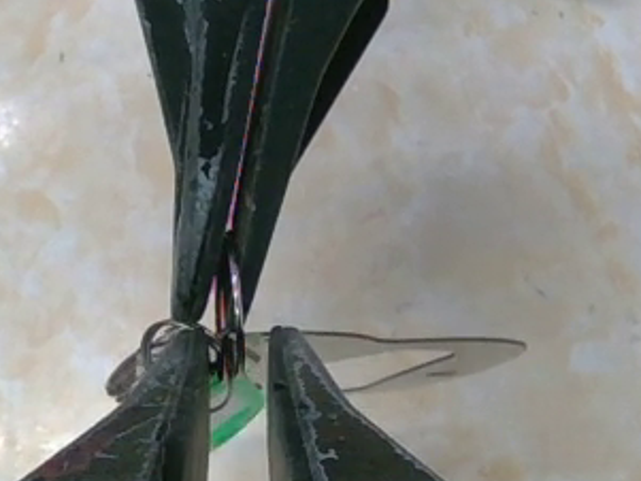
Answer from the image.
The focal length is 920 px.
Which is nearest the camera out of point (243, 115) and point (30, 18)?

Between point (30, 18) and point (243, 115), the nearer to the camera turns out to be point (243, 115).

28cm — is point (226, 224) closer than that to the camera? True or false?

True

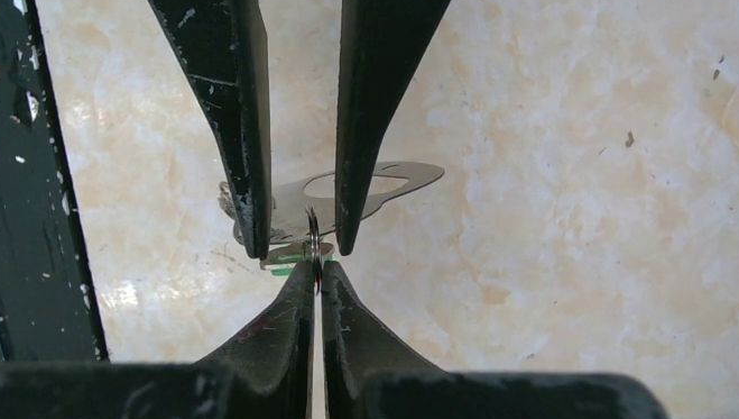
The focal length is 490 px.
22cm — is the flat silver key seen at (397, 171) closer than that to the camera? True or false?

False

